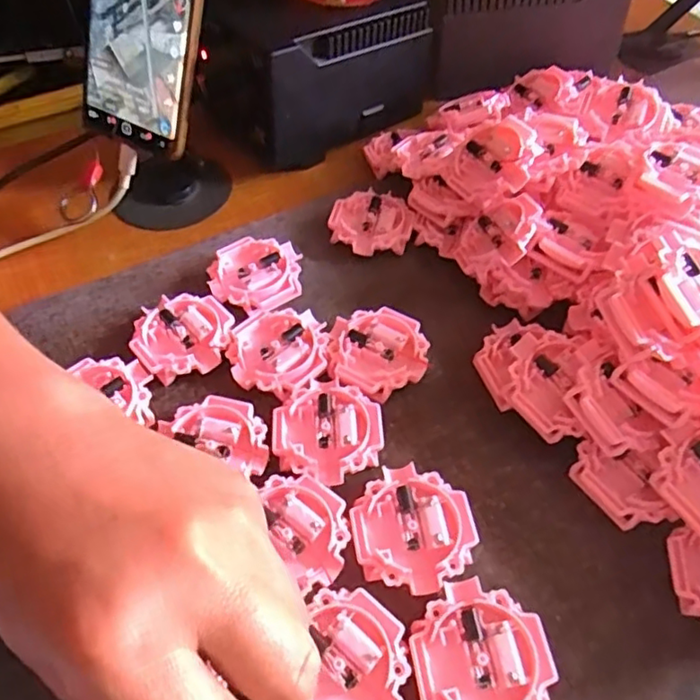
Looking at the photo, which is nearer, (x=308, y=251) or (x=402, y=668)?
(x=402, y=668)

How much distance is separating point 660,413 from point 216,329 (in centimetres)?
22.1

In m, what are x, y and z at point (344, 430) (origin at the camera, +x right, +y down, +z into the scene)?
(-0.003, 0.039, 0.283)

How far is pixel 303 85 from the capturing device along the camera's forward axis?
0.389 meters

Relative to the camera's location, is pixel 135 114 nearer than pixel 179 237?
Yes

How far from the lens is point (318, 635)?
0.754 ft

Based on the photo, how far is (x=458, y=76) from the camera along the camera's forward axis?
0.471 m

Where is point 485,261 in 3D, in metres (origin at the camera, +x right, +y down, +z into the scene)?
(0.075, -0.049, 0.325)

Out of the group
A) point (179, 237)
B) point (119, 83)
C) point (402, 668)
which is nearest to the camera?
point (402, 668)

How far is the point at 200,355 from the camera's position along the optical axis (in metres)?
0.313

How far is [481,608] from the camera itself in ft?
0.773

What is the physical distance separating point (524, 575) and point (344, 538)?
0.265 feet

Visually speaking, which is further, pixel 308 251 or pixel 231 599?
pixel 308 251

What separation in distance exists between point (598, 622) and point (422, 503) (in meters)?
0.087

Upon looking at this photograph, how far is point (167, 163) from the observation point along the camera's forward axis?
0.413 metres

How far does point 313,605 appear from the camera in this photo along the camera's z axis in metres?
0.238

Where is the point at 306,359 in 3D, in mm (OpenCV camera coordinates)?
(-23, 5, 308)

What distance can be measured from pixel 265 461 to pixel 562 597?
0.144m

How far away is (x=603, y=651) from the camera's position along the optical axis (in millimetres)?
240

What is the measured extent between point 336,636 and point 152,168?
12.93 inches

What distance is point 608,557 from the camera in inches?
10.32

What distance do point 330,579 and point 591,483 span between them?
0.417 ft

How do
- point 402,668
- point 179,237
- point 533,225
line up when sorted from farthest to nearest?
1. point 179,237
2. point 533,225
3. point 402,668
